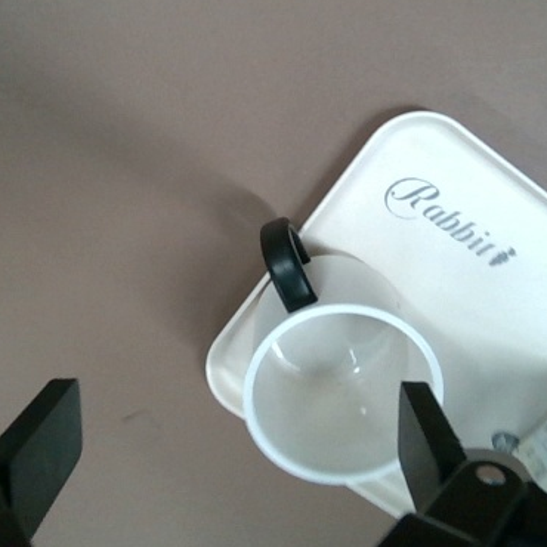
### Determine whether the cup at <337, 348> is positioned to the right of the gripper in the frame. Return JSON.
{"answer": true}

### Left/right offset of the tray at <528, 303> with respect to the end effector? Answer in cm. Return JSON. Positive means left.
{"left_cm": -16.7}

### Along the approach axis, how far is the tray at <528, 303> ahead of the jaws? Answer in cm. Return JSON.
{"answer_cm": 18.8}

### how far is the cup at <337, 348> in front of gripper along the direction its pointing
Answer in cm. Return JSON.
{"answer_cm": 18.7}

